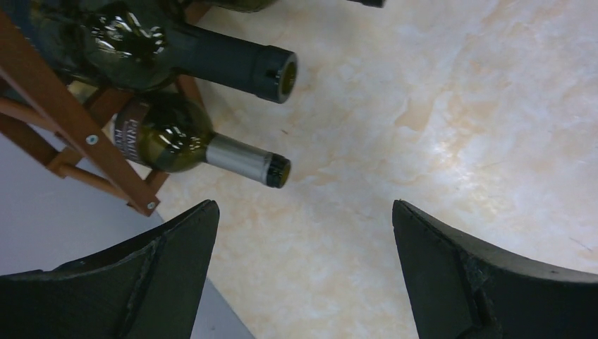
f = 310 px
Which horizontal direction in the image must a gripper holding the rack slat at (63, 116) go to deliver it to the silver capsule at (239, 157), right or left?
right

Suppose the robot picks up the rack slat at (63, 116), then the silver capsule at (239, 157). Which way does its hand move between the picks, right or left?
right

